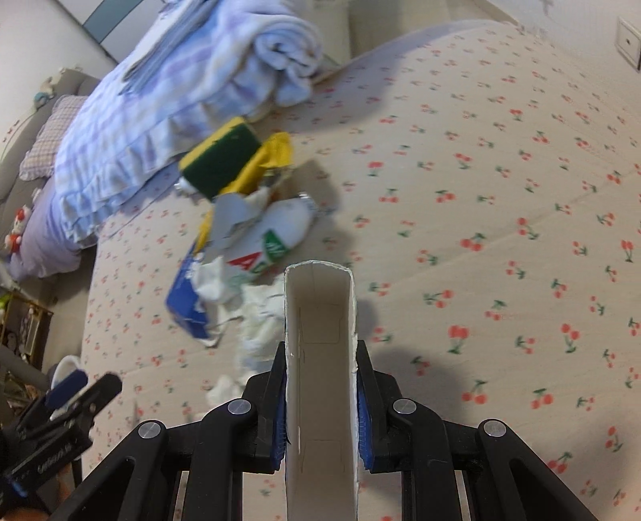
Measured point to point, the flattened white carton located at (321,361) and the spot at pixel (271,502) are sixteen centimetres apart.
Checking the flattened white carton located at (321,361) against the spot at pixel (252,500), the farther from the camera turns out to be the spot at pixel (252,500).
The spot at pixel (476,316) has a depth from the camera of fifteen centimetres.
The scene depth at the spot at pixel (369,218) is twenty-one centimetres.
Compared with the spot at pixel (209,447), the spot at pixel (271,502) is farther from the lens by ten centimetres.
From the viewpoint of this photo, the spot at pixel (148,255) is thirty-two centimetres away.
Measured point to point, the spot at pixel (209,447) and the spot at pixel (148,255) are thirty-four centimetres apart.
